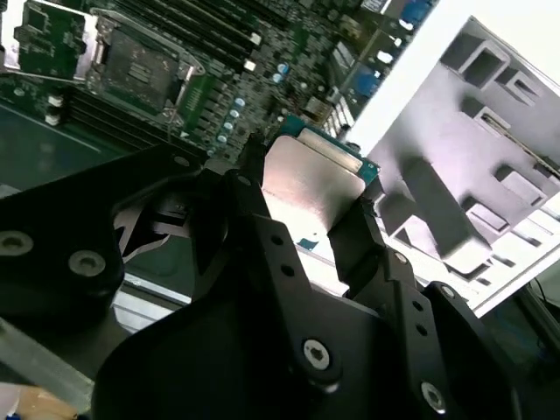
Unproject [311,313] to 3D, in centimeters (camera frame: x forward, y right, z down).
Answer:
(7.0, 0.7, 2.1)

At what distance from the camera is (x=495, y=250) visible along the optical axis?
17.14 inches

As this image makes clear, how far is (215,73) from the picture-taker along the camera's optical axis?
31.2 centimetres

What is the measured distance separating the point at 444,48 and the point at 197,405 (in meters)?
0.172

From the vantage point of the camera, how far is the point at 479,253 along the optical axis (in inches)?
9.92

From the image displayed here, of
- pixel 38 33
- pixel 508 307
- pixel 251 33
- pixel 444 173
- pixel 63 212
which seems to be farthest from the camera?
pixel 508 307

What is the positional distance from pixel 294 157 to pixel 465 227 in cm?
18.3

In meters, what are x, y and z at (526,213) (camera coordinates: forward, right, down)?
(0.395, 0.285, 0.006)

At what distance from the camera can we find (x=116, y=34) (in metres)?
0.294

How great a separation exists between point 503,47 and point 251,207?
31.9 cm

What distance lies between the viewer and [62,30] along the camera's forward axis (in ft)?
0.979

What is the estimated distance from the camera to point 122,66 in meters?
0.309

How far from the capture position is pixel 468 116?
0.338 m

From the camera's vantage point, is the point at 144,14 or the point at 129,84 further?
the point at 129,84

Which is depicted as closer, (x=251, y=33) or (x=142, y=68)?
(x=251, y=33)

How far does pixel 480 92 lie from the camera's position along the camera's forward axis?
1.063 feet

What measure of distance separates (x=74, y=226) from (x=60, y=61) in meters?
0.321
